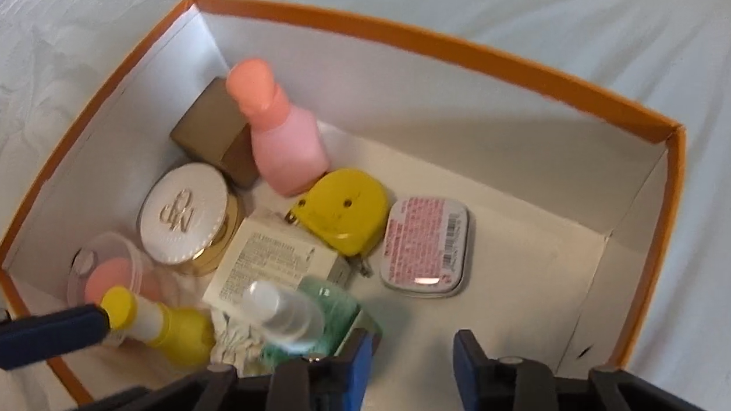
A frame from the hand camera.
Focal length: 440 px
Say the depth of the green spray bottle. Measure in m. Use a full sentence.
As far as I can tell, the green spray bottle is 0.151 m from the camera.
Is a pink tin visible?
yes
What is the distance between the camera and the small yellow bottle (m)? Use a full sentence.
The small yellow bottle appears at a camera distance of 0.201 m.
